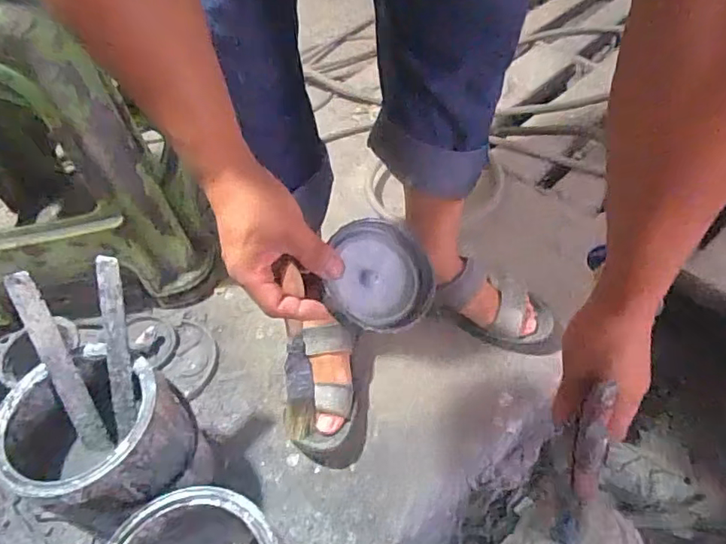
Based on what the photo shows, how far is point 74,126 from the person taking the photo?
0.67 meters

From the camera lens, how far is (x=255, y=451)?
28.84 inches

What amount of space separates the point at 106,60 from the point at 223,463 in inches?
20.96

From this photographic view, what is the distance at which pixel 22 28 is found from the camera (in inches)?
23.68

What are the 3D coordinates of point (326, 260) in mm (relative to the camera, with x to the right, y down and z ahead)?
(-28, -9, 422)

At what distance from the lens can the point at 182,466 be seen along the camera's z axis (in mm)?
617

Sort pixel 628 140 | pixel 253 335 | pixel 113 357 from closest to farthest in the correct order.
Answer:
pixel 628 140 → pixel 113 357 → pixel 253 335

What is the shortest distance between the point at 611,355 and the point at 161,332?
668 millimetres

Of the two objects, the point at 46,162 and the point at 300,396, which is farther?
the point at 46,162

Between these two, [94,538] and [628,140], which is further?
[94,538]

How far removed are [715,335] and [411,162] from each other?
660 mm

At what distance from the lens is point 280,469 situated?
71.2 centimetres

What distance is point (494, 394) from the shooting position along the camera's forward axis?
0.76 m

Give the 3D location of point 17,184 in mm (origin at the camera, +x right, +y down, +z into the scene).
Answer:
(-675, -170, 1080)

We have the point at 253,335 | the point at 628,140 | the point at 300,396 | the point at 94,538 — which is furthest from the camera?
the point at 253,335

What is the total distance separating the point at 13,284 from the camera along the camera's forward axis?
0.57 m

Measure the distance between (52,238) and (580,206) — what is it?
89.3cm

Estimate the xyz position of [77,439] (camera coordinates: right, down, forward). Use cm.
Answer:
(-32.6, 19.2, 62.6)

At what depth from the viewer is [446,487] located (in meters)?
0.69

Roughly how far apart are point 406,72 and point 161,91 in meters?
0.33

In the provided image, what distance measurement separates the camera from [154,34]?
35.8cm

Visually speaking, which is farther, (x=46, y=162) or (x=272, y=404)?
(x=46, y=162)

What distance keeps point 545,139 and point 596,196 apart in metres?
0.17
